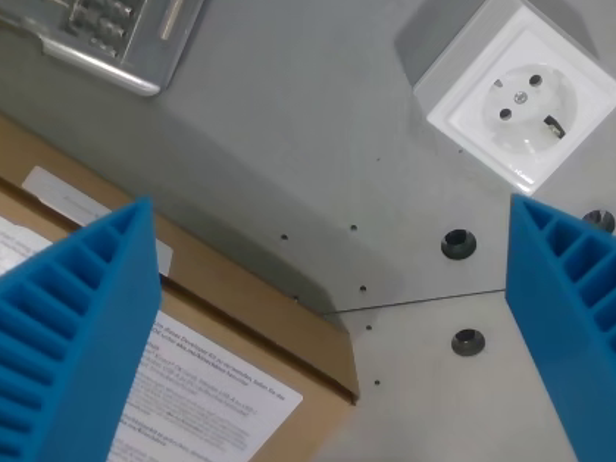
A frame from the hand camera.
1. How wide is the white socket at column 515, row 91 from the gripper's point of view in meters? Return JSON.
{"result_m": 0.073}
